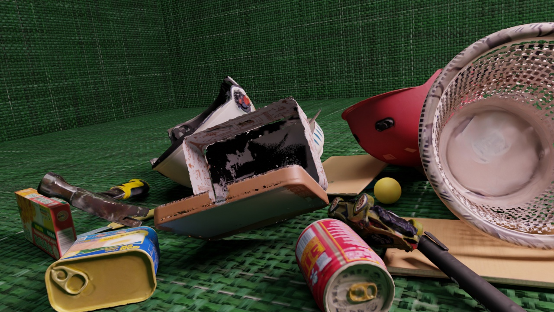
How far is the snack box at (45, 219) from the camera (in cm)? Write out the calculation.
Edge pixels: (37, 190), (53, 257)
Physical span ≈ 9.8 cm
Span in pixels = √((53 - 37)² + (257 - 190)²) = 69 px
Focal length ≈ 400 px
Depth = focal length × physical span / span in pixels = 400 × 9.8 / 69 = 56.8 cm
